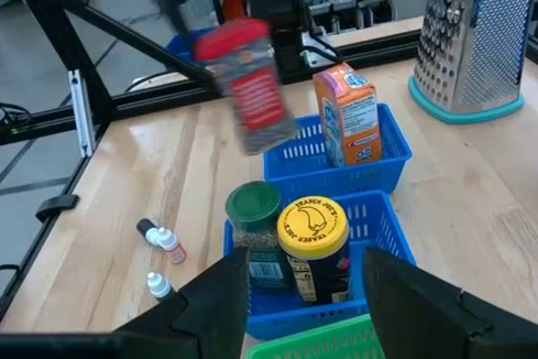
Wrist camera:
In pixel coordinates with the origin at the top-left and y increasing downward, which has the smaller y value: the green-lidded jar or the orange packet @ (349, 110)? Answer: The orange packet.
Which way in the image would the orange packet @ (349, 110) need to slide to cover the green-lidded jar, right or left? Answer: Left.
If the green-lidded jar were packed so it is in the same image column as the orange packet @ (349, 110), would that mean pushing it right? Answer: Yes.
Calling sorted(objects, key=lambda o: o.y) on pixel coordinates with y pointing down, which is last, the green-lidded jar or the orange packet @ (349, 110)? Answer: The green-lidded jar.
